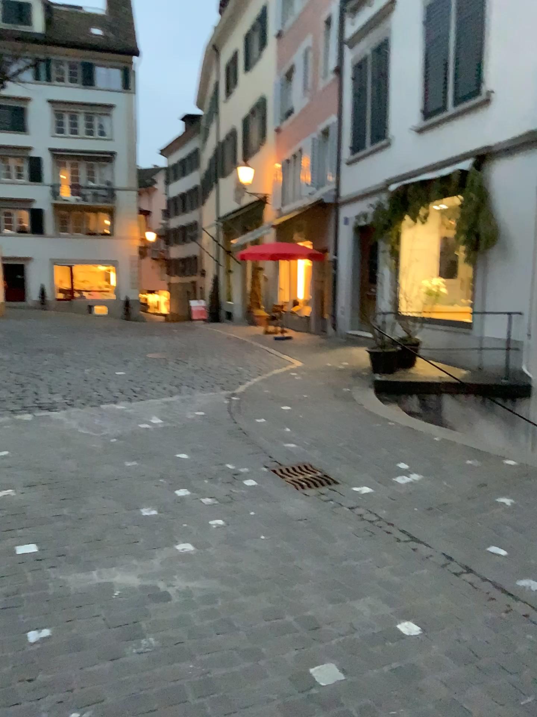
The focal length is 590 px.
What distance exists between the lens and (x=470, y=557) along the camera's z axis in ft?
10.0

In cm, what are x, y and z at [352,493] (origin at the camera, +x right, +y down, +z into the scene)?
(57, 96, 400)

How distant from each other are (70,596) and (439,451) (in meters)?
3.15

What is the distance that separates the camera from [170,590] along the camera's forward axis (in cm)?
264

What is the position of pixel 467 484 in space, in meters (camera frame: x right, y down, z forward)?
(1.37, 0.92, 4.06)

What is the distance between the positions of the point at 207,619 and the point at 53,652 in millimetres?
596

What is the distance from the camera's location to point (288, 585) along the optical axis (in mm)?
2736

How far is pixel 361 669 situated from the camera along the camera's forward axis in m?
2.14

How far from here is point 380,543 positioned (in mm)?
3227

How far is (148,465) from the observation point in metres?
4.48

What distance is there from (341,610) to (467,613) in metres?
0.54

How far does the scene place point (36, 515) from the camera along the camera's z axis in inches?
136

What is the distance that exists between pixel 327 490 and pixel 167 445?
1.55m

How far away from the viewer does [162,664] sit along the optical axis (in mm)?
2141

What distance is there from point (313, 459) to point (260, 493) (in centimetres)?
82

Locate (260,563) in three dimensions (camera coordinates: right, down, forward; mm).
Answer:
(-36, 1059, 2957)

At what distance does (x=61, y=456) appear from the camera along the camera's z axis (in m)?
4.53
